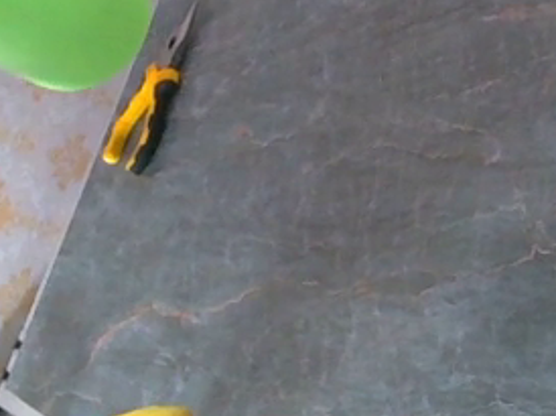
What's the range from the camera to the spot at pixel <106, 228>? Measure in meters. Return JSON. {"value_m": 0.719}
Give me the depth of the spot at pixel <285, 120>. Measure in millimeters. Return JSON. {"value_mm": 617}
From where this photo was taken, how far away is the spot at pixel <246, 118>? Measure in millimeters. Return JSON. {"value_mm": 644}
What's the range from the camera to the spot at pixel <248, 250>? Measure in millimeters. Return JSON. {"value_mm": 606}
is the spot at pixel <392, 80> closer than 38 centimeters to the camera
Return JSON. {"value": false}
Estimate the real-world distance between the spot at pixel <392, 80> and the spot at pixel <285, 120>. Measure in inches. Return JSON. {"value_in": 3.8}
